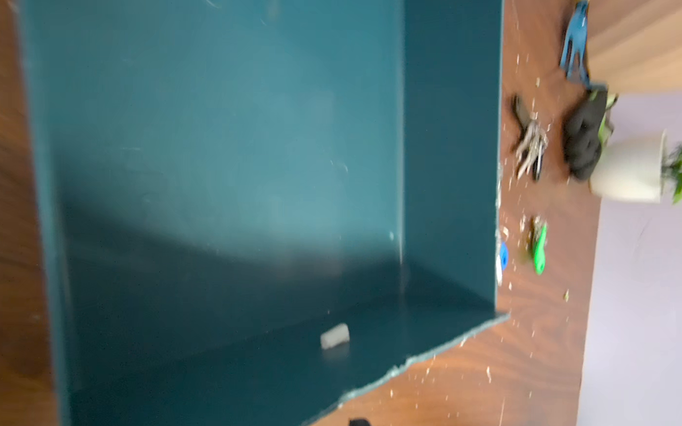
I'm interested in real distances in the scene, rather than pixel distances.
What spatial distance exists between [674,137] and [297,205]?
30.29 inches

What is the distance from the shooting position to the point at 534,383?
42.5 cm

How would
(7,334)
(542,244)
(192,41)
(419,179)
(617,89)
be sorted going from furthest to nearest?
(617,89), (542,244), (419,179), (192,41), (7,334)

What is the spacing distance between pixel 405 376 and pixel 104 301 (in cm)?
19.3

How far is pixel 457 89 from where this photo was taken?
0.191m

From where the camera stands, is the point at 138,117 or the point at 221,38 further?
the point at 221,38

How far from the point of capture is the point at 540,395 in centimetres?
44.7

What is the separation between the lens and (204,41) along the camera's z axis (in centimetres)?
12.4

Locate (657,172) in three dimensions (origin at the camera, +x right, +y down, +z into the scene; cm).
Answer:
(45.5, -5.4, 51.8)

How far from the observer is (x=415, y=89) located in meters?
0.206

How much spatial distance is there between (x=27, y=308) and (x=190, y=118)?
77mm

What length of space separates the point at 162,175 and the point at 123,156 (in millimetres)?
13

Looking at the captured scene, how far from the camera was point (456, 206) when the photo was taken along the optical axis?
0.635 feet

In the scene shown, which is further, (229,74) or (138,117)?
(229,74)

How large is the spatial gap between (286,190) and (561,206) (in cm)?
47.8

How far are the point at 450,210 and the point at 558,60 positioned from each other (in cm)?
38.7

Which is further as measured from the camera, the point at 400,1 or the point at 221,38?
the point at 400,1

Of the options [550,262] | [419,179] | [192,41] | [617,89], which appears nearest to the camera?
[192,41]

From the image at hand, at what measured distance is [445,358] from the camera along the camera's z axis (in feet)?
0.876

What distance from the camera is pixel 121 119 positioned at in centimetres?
10.5

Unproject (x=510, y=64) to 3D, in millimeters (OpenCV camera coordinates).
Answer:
(167, -136, 353)

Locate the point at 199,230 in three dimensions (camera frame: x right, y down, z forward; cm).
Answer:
(-5.4, 0.7, 12.2)

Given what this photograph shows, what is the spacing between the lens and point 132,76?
10.7 centimetres
